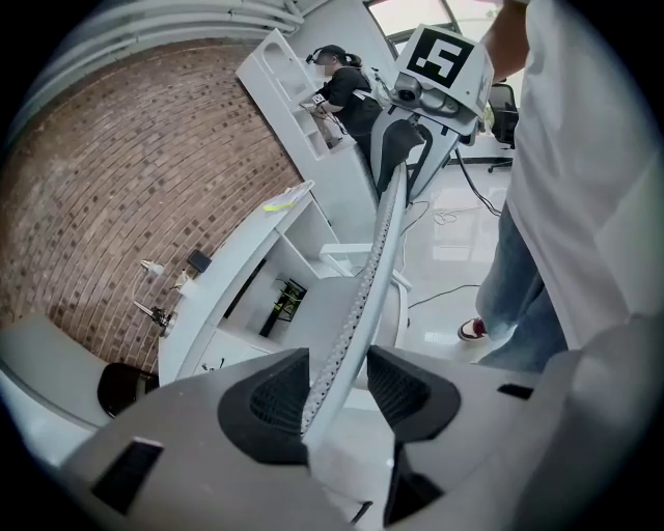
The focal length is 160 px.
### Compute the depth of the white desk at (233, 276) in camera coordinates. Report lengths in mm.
Somewhere near 542 millimeters.

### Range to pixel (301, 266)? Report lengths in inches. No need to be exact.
Depth: 37 inches.

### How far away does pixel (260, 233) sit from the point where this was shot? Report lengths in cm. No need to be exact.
Approximately 68 centimeters.

